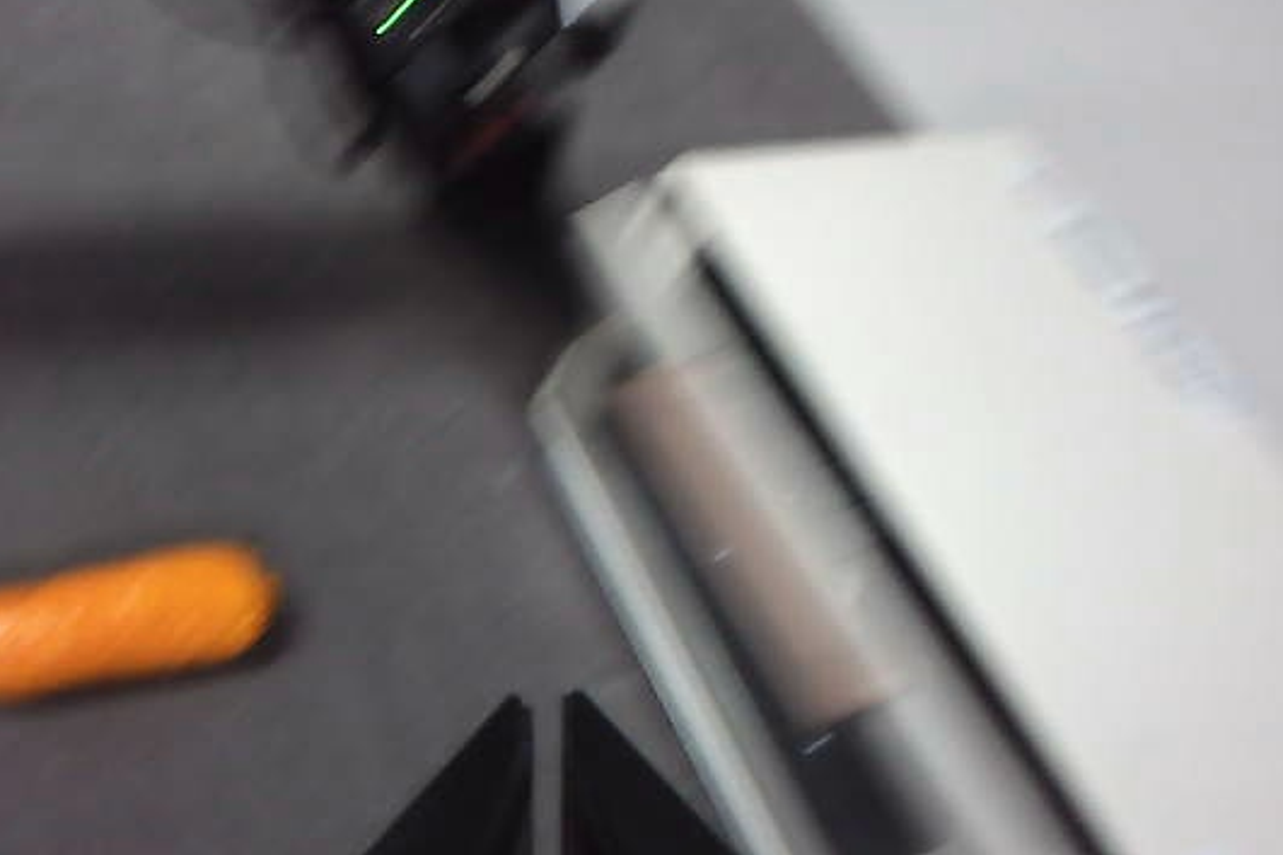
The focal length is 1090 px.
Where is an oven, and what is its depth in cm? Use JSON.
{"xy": [958, 450], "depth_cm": 38.3}
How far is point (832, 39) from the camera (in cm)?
91.3
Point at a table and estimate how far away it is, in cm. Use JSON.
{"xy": [184, 375], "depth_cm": 53.1}
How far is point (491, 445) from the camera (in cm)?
57.1
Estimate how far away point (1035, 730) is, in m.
0.331
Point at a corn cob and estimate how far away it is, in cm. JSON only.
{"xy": [88, 619], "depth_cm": 41.6}
